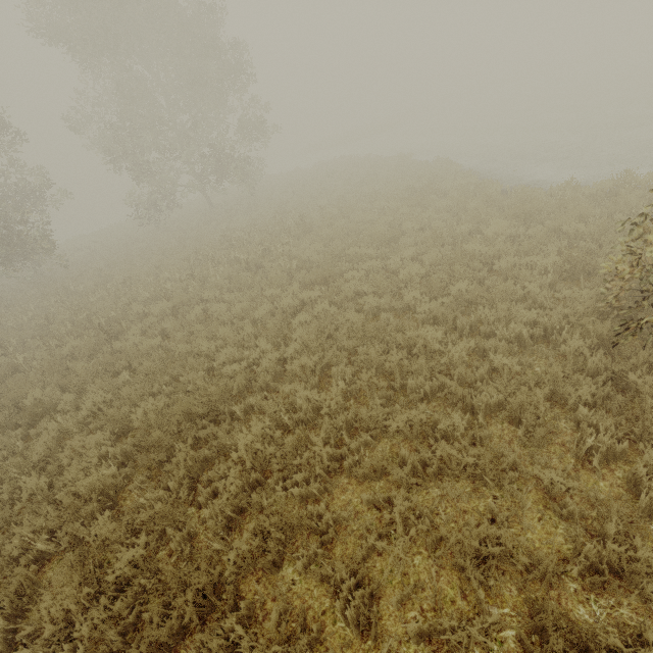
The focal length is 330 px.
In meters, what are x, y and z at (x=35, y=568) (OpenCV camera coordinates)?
(-3.69, 3.07, 4.13)

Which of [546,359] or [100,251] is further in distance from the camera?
[100,251]

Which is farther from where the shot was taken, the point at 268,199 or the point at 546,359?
the point at 268,199

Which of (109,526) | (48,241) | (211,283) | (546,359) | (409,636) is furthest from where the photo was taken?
(48,241)

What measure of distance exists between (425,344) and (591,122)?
2270 centimetres

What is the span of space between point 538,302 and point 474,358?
69.2 inches

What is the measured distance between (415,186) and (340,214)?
453 centimetres

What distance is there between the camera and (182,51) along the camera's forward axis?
17.9 m

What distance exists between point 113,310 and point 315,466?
9.68m

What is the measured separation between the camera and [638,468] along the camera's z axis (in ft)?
11.3

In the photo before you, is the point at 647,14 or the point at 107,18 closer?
the point at 107,18

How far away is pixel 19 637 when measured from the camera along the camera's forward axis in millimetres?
3656

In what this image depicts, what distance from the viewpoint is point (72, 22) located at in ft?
51.2

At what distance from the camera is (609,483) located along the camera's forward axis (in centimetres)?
330

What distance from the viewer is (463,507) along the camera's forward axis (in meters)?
3.83

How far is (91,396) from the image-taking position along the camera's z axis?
265 inches

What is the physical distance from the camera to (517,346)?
5715 mm

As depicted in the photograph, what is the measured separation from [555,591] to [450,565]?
918 mm

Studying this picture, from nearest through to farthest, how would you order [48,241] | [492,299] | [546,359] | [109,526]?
1. [109,526]
2. [546,359]
3. [492,299]
4. [48,241]

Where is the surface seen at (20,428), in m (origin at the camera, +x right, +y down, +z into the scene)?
(-7.17, 2.38, 7.66)
